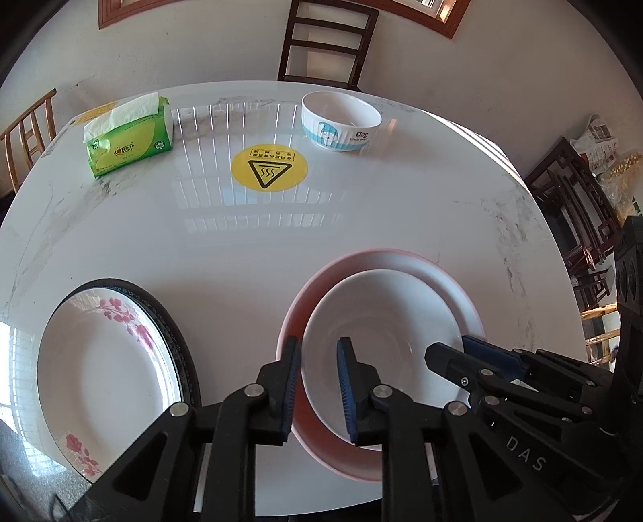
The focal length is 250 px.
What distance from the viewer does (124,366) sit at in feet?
0.49

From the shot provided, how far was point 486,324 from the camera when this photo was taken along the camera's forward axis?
0.25 metres

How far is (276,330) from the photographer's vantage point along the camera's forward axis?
0.21 meters

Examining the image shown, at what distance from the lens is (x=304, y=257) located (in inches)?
9.52

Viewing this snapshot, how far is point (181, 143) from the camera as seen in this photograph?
285 millimetres

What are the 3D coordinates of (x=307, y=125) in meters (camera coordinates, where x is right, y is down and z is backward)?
(-0.013, -0.204, -0.284)

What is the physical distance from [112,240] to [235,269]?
0.16 metres

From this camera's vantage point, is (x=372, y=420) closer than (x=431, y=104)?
Yes

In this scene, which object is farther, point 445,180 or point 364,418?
point 445,180

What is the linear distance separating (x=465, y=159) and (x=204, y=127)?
516 millimetres

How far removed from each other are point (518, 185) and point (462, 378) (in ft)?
2.17

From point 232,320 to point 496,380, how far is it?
19.7 centimetres

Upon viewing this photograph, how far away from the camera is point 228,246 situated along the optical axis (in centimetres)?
23.1

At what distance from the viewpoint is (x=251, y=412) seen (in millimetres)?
66

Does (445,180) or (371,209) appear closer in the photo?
(371,209)

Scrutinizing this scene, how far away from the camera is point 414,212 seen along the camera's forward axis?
303 mm

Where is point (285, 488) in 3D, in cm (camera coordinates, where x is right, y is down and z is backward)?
(-2.6, 17.7, -14.9)

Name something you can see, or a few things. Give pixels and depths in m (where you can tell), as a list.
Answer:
- wider pink plate [454, 293]: 0.160 m
- yellow heat-warning sticker [269, 167]: 0.288 m
- blue cartoon [340, 121]
- green tissue pack [129, 141]: 0.218 m
- dark wooden chair [328, 44]
- white shallow bowl [394, 333]: 0.170 m
